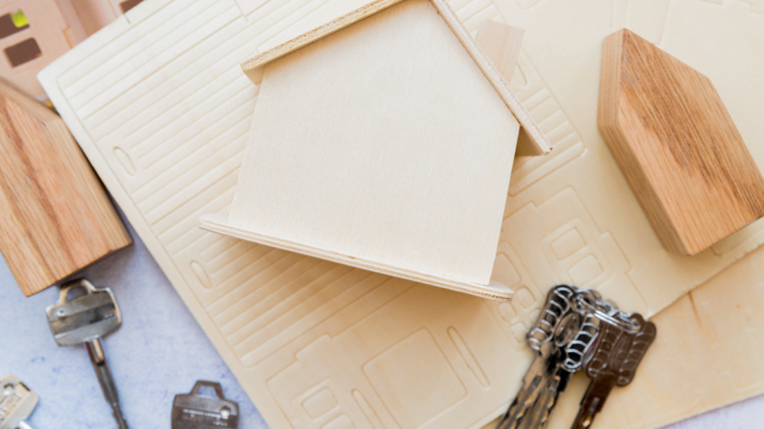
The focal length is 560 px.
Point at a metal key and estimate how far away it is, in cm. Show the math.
Pixel: (204, 409)
Edges: (173, 409), (237, 410)
Size in pixels = sqrt((237 - 173)^2 + (410 - 409)^2) = 64 px
Real size ≈ 2.4 cm
Distance from the camera = focal length * real size / size in pixels = 560 * 2.4 / 64 = 21.0 cm
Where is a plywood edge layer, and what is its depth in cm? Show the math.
Pixel: (348, 260)
Edges: (197, 223), (511, 297)
Size in pixels = sqrt((511 - 197)^2 + (297 - 223)^2) = 323 px
Real size ≈ 8.7 cm
Distance from the camera = focal length * real size / size in pixels = 560 * 8.7 / 323 = 15.1 cm
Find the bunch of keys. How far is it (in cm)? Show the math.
Pixel: (574, 350)
Edges: (509, 428), (618, 309)
Size in pixels = sqrt((618 - 509)^2 + (428 - 309)^2) = 161 px
Real size ≈ 5.7 cm
Distance from the camera = focal length * real size / size in pixels = 560 * 5.7 / 161 = 19.8 cm
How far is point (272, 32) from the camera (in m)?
0.20
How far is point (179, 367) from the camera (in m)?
0.21
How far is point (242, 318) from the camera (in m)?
0.20
